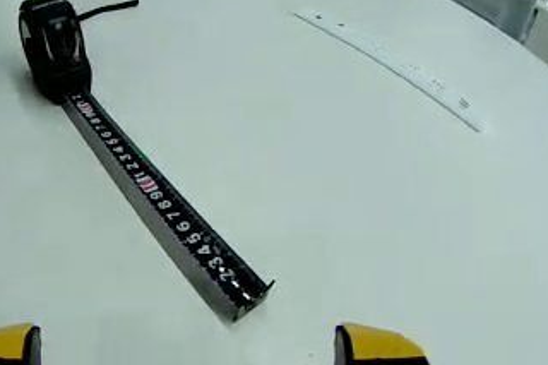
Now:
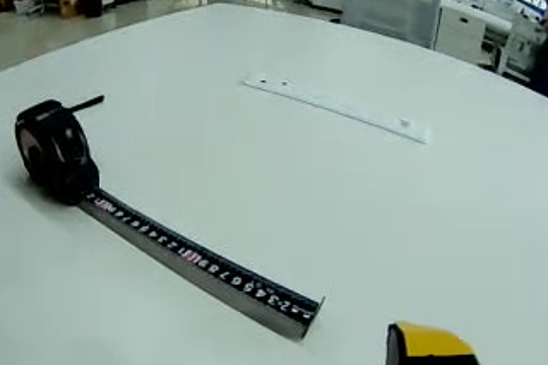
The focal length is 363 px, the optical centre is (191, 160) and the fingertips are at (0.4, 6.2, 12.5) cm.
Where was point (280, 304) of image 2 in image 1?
[222, 271]
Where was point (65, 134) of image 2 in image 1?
[55, 26]
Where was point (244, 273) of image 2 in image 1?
[195, 219]
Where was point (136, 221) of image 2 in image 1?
[108, 132]
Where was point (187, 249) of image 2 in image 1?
[146, 174]
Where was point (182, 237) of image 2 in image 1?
[146, 159]
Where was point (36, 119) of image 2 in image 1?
[32, 8]
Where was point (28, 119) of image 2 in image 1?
[27, 8]
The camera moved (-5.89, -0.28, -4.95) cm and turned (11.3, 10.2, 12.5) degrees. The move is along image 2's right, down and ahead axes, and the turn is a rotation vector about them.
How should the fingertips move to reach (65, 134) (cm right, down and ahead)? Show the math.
In image 1: (55, 26)
Lens distortion: too large to triangulate
Depth ≈ 30.6 cm
Right of the camera ≈ -11.0 cm
Down from the camera ≈ -2.3 cm
From the fingertips = (right, down, depth) − fingertips = (-11.0, -2.3, 30.6) − (0.4, 6.2, 12.5) = (-11.4, -8.5, 18.1) cm
Would closing now pinch that exact spot? no
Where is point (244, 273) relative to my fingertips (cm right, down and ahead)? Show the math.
In image 1: (195, 219)
Lens distortion: small
With the camera's turn undone = (195, 219) rotated by (-11.3, -10.2, -12.5) degrees = (150, 302)
Disparity in x = 150 − 244 = -94 px
Pixels from centre = 150 − 191 = -41 px
Depth = (focal length × move right − pixels from centre × move ahead) ÷ disparity = (363 × (-5.89) − (-41) × (-4.95)) ÷ (-94) = (-2138.07 − 202.95) ÷ (-94) = -2341.02 ÷ (-94) = 24.9 cm
Right of the camera ≈ 3.8 cm
Down from the camera ≈ 8.1 cm
From the fingertips = (right, down, depth) − fingertips = (3.8, 8.1, 24.9) − (0.4, 6.2, 12.5) = (3.4, 1.9, 12.4) cm
Would closing now pinch that exact spot? no
